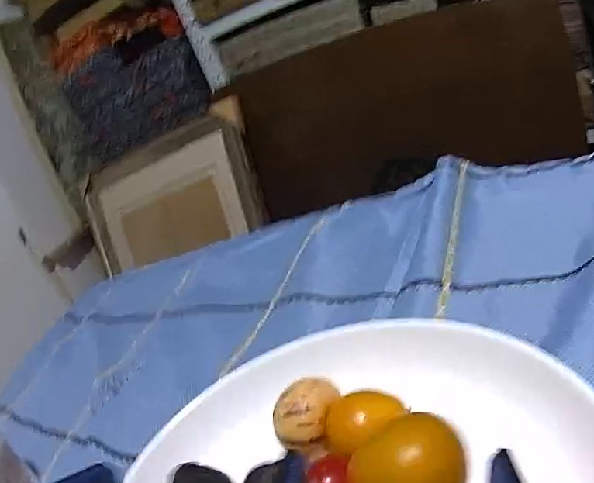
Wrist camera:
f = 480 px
Can you tell how far the spot at pixel (84, 274) is from the camera in cm? Answer: 152.0
How far into the scene is the yellow-orange fruit @ (406, 469), counting from the camera in cm? Answer: 13.0
What's the depth of the spot at pixel (229, 53) in this frame in cm? Answer: 123.7
Report the depth value at the spot at pixel (450, 143). I need it in cm. Answer: 108.4
Estimate the camera's range to the spot at pixel (56, 439). I need it in cm. Answer: 37.1
Distance of the spot at pixel (264, 129) from the lens in cm? Answer: 123.2
How far is the yellow-orange fruit @ (406, 469) away from the spot at pixel (84, 274) in cm? Answer: 158.5
Range to the spot at pixel (541, 148) in cm? Answer: 100.5
